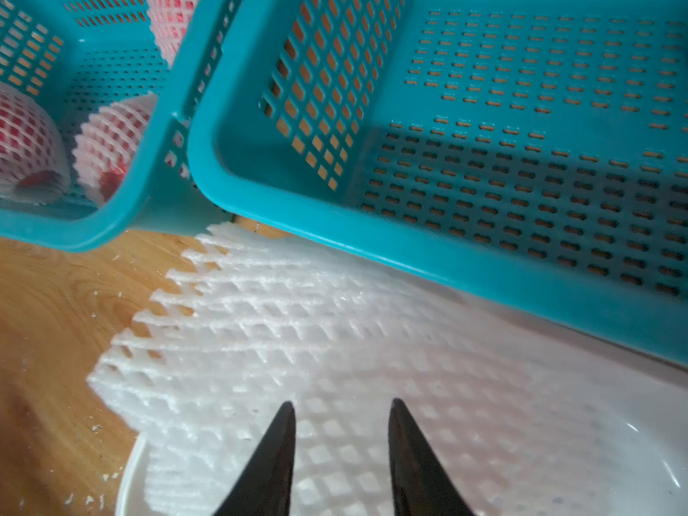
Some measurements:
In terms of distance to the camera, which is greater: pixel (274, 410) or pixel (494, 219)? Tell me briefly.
Pixel (494, 219) is further away.

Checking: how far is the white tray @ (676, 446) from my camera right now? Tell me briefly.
Approximately 12.7 cm.

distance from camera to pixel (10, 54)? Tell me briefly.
Close to 29.6 cm.

